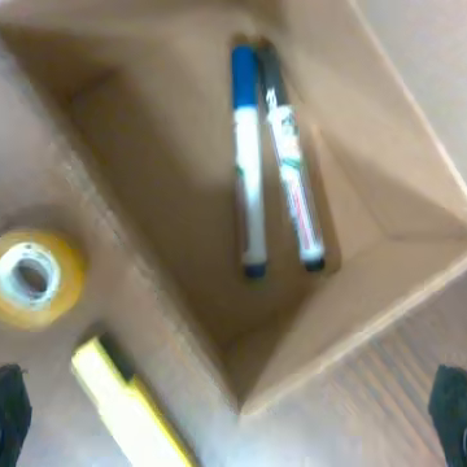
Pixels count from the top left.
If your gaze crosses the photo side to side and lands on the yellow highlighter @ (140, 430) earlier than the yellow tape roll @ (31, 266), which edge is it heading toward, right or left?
Left
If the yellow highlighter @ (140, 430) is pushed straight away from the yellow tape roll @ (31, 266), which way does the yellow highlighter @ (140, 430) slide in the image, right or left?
Right
